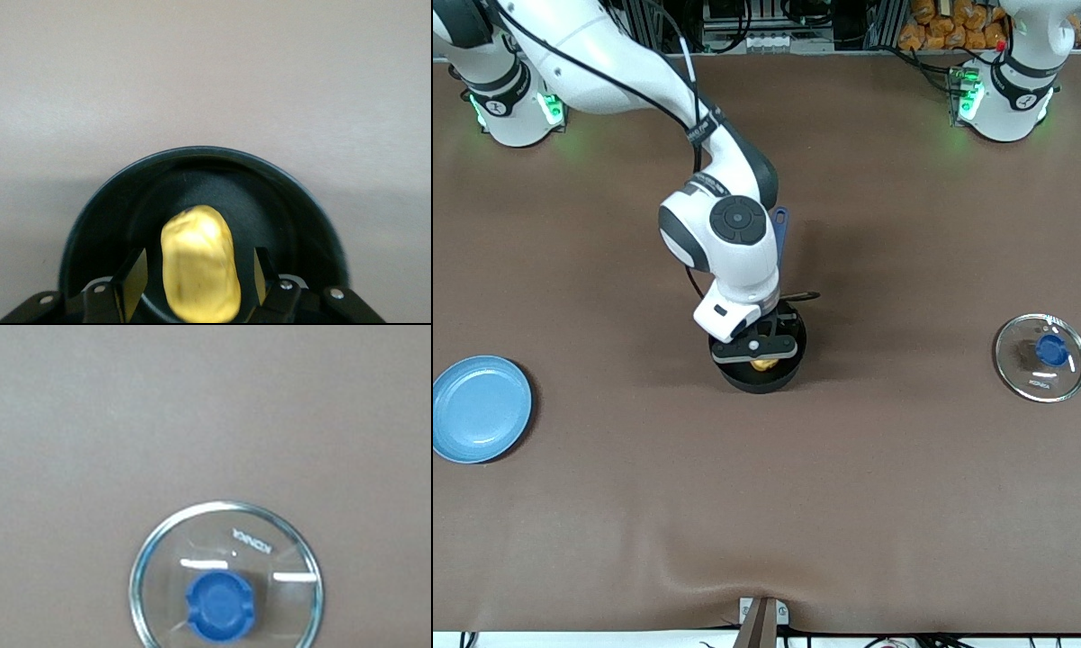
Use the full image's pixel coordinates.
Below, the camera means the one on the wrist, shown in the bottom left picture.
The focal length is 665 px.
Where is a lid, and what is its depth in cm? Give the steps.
Location: (276, 624)
Endpoints: (139, 551), (313, 638)
Size in the image = √((313 - 139)² + (638 - 551)²) = 195 px
True size ≈ 17.5 cm
Distance = focal length · true size / size in the image = 665 · 17.5 / 195 = 59.7 cm
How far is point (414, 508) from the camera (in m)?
0.584
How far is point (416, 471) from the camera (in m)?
0.581
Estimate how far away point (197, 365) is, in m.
0.579
